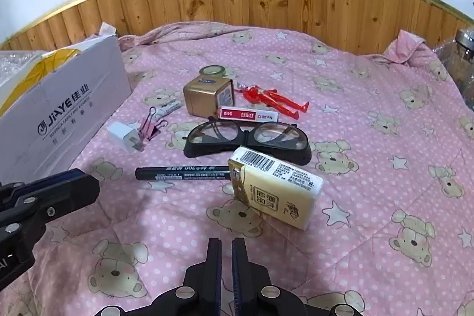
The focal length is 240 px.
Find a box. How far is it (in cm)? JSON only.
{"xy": [274, 187], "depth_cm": 17.8}
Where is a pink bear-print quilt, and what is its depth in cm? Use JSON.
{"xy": [421, 231], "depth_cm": 17.7}
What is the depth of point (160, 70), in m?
0.459
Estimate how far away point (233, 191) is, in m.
0.236
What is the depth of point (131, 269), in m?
0.186
